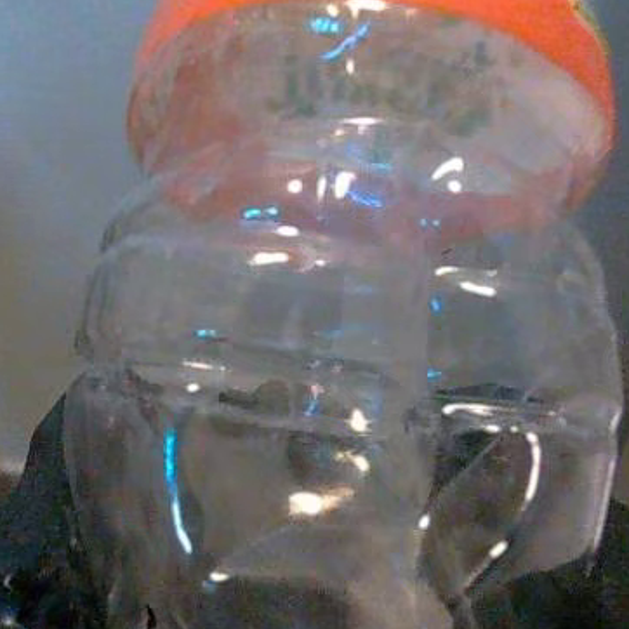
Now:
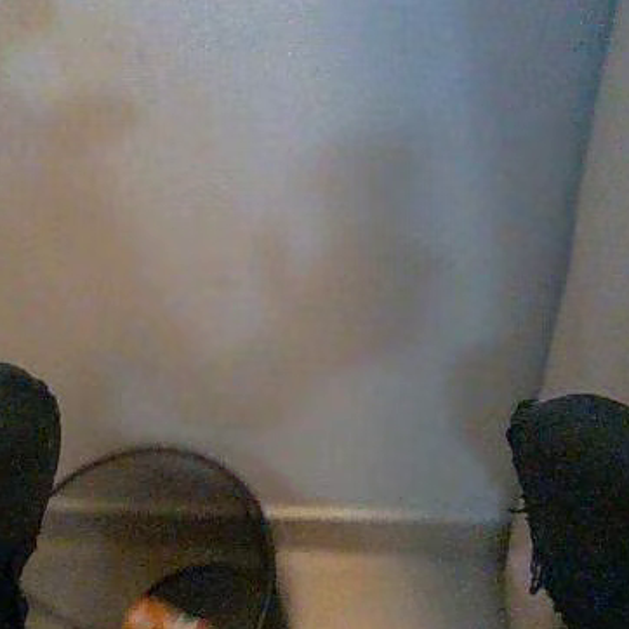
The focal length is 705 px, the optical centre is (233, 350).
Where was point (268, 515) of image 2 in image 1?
hidden
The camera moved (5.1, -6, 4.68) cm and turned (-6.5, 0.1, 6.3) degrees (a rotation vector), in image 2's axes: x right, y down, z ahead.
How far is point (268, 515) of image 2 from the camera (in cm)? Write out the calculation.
Same point in image 1: hidden, so can't triangulate
Depth by eye ≈ 80.7 cm
